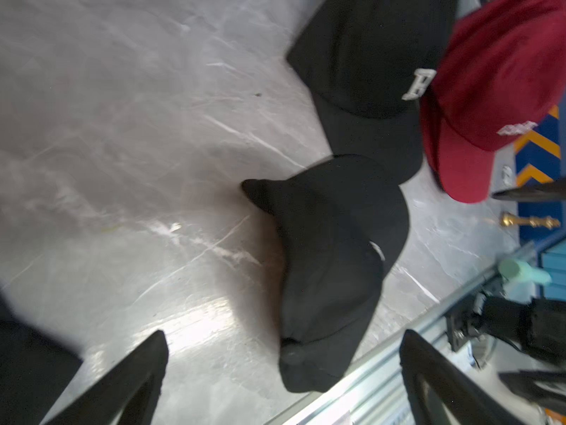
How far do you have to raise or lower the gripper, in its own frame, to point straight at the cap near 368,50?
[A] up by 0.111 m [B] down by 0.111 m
A
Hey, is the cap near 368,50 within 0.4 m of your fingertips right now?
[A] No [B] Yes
B
